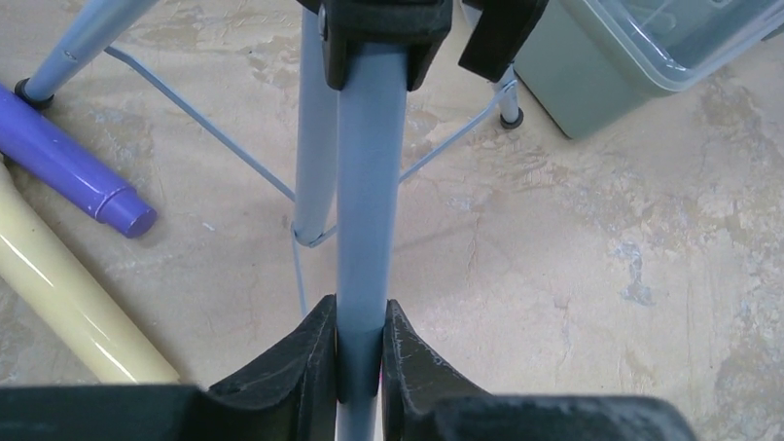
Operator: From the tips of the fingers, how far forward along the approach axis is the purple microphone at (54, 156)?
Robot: 13.0 centimeters
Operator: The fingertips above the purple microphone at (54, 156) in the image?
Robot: No
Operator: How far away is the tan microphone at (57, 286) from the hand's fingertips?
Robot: 20.3 centimeters
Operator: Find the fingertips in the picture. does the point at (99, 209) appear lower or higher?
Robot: Higher
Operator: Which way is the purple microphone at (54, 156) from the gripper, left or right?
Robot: Left
